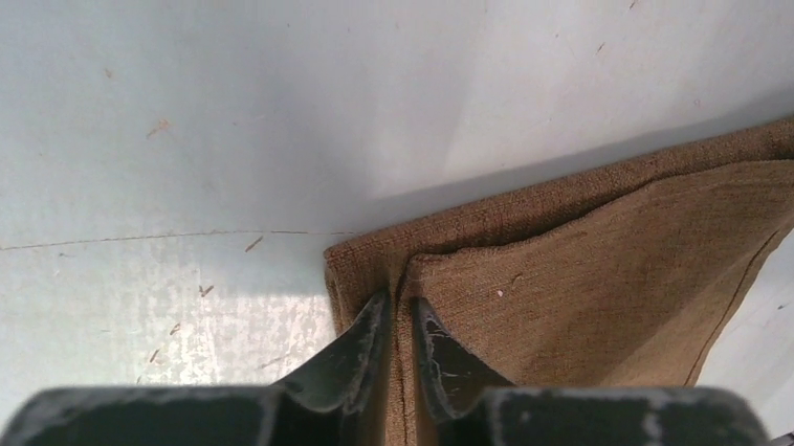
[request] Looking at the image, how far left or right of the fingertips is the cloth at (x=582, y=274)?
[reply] right by 0.077 metres
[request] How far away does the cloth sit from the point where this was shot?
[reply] 0.189 metres
